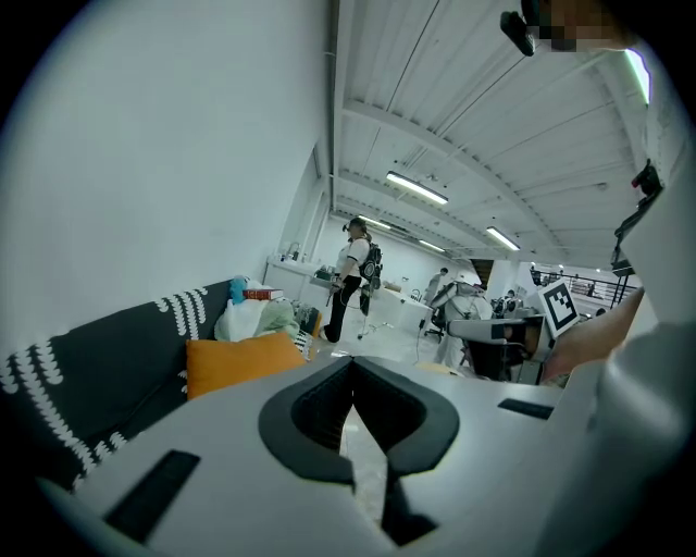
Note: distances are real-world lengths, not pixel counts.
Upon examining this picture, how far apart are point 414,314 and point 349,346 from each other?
184.7 cm

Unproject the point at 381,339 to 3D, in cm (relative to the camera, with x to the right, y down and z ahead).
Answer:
(47.9, 99.5, 251.1)

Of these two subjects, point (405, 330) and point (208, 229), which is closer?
point (208, 229)

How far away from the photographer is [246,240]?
41.67 inches

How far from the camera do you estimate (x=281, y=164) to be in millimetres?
1158

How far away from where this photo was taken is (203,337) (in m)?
0.625

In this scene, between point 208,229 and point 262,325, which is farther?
point 262,325

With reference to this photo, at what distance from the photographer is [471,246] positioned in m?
4.459

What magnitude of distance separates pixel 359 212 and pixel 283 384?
4899mm

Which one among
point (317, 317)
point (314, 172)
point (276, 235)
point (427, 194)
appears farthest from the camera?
point (314, 172)

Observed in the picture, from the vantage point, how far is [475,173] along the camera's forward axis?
5.473 feet

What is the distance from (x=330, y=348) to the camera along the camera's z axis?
184.4 centimetres

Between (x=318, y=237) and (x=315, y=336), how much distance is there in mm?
3386

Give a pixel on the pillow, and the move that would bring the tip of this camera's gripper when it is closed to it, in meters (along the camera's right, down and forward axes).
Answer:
(240,360), offset (-0.449, 0.276, 0.429)

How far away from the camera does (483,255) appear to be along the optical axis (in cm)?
420.4

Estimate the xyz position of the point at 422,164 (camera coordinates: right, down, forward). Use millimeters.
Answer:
(1209, -1935, 2327)

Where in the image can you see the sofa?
(99, 371)

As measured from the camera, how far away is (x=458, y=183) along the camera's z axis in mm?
2391

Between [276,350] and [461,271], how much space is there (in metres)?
5.605
